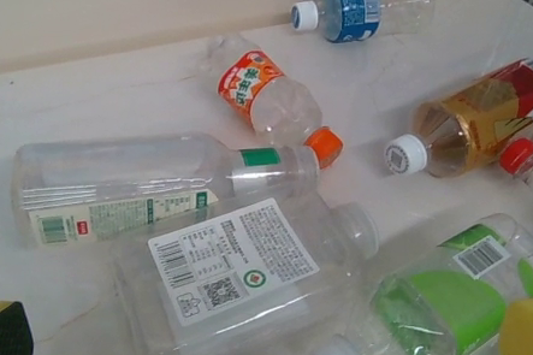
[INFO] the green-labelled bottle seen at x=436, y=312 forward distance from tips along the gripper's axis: 5 inches
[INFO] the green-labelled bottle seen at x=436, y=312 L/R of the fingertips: Right
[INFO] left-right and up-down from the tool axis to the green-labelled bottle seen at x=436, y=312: 4 inches right and 5 inches down
